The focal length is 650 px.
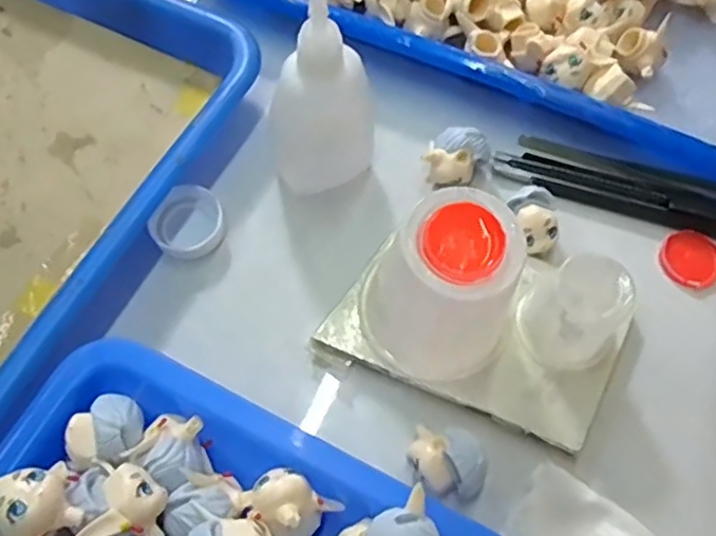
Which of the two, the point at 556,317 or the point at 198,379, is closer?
the point at 198,379

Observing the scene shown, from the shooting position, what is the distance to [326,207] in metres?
0.29

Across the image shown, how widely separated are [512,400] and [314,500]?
0.272 ft

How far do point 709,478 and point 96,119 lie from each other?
0.30 metres

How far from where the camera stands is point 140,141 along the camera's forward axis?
29.3 cm

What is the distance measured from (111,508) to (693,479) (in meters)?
0.21

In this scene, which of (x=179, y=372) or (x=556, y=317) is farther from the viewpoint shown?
(x=556, y=317)

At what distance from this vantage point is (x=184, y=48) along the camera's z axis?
0.30 metres

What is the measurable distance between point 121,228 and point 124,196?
1.46 inches

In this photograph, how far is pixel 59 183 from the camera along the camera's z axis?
0.926 ft

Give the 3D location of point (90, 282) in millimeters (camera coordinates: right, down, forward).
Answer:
(-98, 5, 238)

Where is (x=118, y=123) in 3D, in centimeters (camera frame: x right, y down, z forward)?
(-10.9, -6.6, 29.7)

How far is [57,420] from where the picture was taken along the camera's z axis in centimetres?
21.8

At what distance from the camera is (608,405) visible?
10.02 inches

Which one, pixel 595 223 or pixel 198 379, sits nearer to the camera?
pixel 198 379

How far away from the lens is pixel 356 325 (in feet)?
0.84

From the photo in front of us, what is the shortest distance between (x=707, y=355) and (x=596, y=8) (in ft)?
0.54

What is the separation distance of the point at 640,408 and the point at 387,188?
0.457 ft

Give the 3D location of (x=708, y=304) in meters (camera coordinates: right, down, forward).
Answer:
(0.148, 0.015, 0.275)

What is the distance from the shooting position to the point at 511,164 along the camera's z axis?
0.29 metres

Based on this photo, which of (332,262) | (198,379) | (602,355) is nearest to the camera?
(198,379)

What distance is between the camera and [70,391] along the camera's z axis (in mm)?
224

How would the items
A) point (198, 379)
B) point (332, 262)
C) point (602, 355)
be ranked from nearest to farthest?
point (198, 379) → point (602, 355) → point (332, 262)
